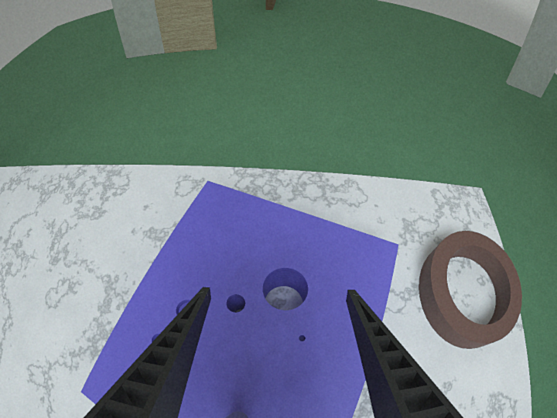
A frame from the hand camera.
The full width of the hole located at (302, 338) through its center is 4 millimetres.
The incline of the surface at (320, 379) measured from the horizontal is 0 degrees.
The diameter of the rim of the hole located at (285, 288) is 31 millimetres.
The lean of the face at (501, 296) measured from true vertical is 0 degrees.
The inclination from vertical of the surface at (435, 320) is 0 degrees.
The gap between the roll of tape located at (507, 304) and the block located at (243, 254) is 37 millimetres.
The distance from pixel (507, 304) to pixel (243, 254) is 238 millimetres.
